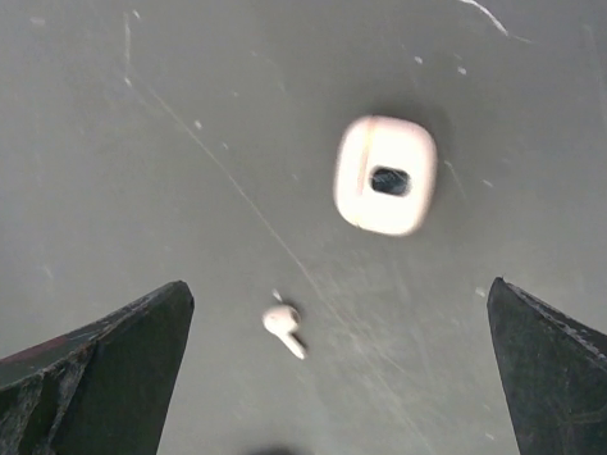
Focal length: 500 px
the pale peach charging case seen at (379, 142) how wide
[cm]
5 cm
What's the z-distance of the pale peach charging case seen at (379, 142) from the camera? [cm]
23 cm
